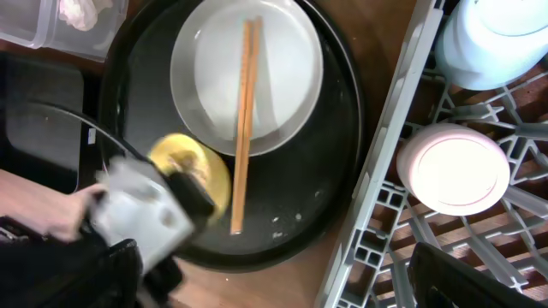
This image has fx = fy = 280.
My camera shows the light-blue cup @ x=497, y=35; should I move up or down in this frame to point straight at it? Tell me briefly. Up.
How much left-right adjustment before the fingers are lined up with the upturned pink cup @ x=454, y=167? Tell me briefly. That's 0.118 meters right.
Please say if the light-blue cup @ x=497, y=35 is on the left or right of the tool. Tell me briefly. Right for the light-blue cup @ x=497, y=35.
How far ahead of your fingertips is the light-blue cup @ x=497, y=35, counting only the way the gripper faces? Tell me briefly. Approx. 0.108 meters.
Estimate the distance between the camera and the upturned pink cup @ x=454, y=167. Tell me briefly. About 0.178 meters from the camera.
